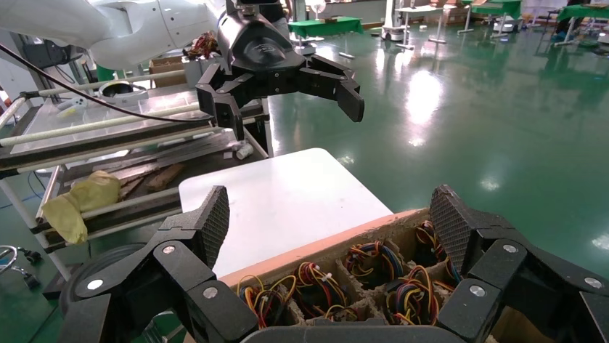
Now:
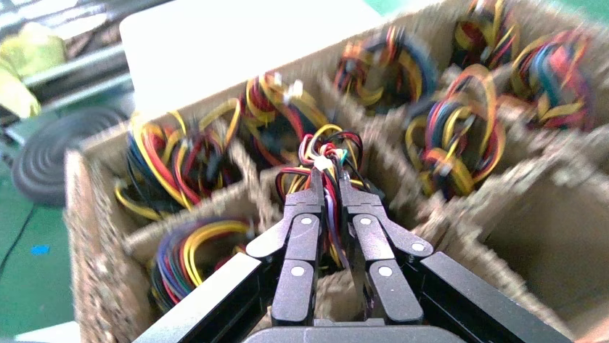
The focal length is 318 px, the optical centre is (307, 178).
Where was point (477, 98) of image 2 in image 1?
[423, 283]
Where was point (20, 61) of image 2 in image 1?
[85, 199]
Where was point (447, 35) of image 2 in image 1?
[412, 234]
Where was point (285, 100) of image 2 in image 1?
[323, 279]
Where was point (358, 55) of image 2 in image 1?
[359, 252]
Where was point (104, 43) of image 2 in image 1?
[152, 187]
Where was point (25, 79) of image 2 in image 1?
[84, 213]
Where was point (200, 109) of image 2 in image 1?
[271, 277]
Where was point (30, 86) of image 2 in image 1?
[85, 220]
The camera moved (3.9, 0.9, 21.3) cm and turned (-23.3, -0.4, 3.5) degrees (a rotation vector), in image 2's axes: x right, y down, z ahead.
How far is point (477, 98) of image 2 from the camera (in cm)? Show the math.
Same point in image 1: (423, 283)
Lens distortion: small
Corrected for the turn = (423, 283) rotated by (23.3, 0.4, -3.5) degrees = (423, 143)
Parallax in x = 423 - 477 = -54 px
Pixels from centre = 423 - 307 = 116 px
Depth = (focal length * move right - pixels from centre * move ahead) / parallax = (318 * 3.9 - 116 * 21.3) / (-54) = (1240.2 - 2470.8) / (-54) = -1230.6 / (-54) = 22.8 cm
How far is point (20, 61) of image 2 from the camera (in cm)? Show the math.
Same point in image 1: (85, 199)
Lens distortion: small
Corrected for the turn = (85, 199) rotated by (23.3, 0.4, -3.5) degrees = (75, 80)
Parallax in x = 75 - 20 = 55 px
Pixels from centre = 75 - 307 = -232 px
Depth = (focal length * move right - pixels from centre * move ahead) / parallax = (318 * 3.9 - (-232) * 21.3) / 55 = (1240.2 - (-4941.6)) / 55 = 6181.8 / 55 = 112.4 cm
